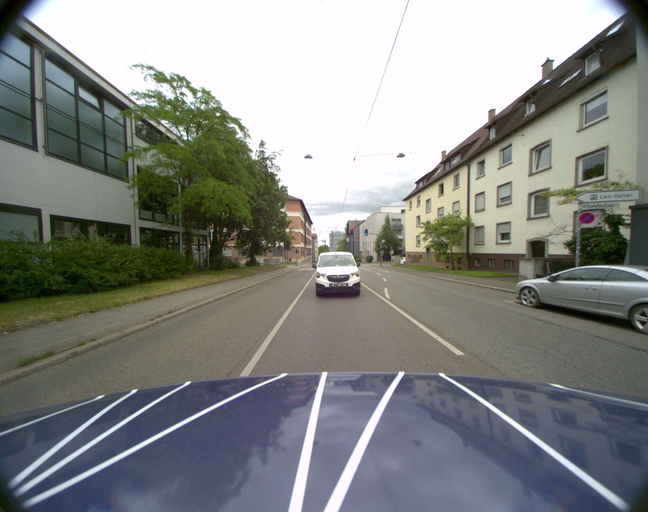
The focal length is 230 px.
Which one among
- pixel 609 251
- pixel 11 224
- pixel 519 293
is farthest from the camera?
pixel 11 224

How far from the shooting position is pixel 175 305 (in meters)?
7.93

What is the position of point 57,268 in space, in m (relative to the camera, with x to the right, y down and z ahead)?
(-9.62, 0.35, 8.16)

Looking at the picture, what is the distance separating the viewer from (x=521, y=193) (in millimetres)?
15750

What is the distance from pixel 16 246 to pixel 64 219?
3269mm

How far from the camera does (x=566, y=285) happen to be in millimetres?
6097

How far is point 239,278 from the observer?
55.4ft

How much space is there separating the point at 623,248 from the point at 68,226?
25.9 m

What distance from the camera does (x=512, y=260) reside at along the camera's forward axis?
16624mm

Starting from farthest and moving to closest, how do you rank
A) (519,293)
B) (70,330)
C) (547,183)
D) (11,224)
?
1. (547,183)
2. (11,224)
3. (519,293)
4. (70,330)

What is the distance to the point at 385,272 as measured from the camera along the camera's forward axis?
2499cm

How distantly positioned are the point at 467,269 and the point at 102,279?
26002 mm

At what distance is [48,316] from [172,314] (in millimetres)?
2737

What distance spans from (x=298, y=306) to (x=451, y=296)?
6.66m

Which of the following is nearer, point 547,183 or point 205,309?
point 205,309

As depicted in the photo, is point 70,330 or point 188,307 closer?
point 70,330

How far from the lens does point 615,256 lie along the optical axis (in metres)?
8.52

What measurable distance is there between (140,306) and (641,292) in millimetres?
13164

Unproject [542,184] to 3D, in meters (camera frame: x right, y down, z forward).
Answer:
(13.60, -4.61, 14.26)

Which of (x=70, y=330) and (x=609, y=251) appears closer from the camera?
(x=70, y=330)

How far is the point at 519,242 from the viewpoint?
15979 mm

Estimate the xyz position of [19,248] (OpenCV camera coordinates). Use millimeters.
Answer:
(-11012, -359, 8194)

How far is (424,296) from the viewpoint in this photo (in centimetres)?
971
